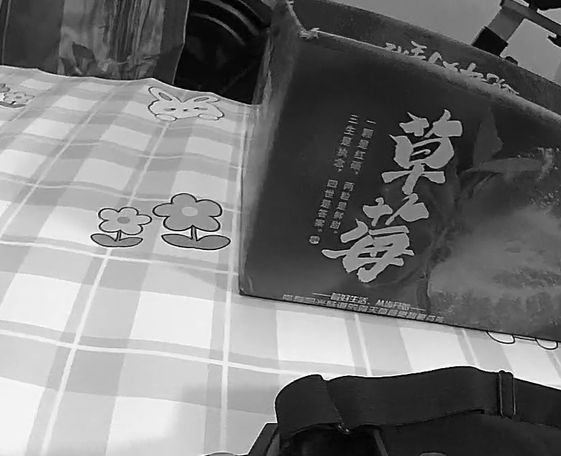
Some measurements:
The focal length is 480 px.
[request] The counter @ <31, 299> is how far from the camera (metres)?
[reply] Around 0.200 m.
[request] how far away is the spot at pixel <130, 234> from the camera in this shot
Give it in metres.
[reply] Around 0.255 m.
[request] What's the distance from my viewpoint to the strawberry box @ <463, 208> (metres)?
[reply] Around 0.206 m.
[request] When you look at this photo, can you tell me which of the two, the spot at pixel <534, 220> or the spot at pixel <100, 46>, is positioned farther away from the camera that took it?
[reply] The spot at pixel <100, 46>.
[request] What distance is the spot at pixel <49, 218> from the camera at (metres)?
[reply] Around 0.252 m.
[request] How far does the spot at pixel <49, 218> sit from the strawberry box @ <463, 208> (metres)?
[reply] Around 0.217 m.
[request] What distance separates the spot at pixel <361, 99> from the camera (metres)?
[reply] Around 0.181 m.
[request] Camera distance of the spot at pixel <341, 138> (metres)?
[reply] Around 0.189 m.
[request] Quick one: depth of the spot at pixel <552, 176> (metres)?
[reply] Around 0.197 m.
